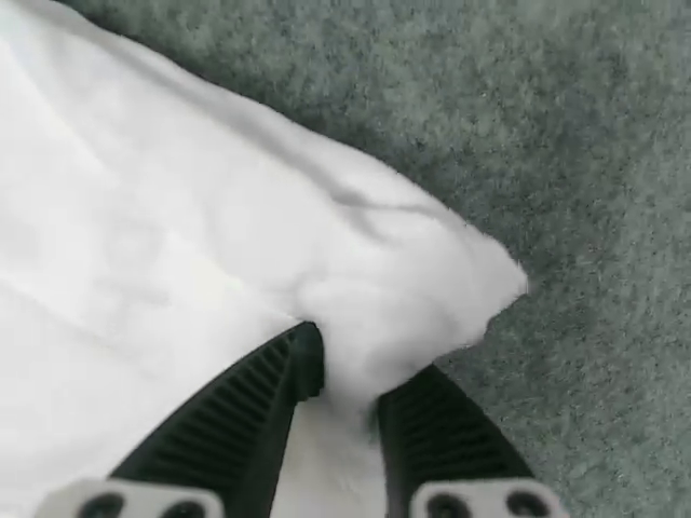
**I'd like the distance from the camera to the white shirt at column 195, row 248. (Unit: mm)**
142

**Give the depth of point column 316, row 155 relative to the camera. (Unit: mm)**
140

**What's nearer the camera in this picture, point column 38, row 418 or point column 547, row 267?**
point column 38, row 418

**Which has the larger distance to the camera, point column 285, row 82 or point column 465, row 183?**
point column 465, row 183

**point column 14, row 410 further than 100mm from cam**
yes

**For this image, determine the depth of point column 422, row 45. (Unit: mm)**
154

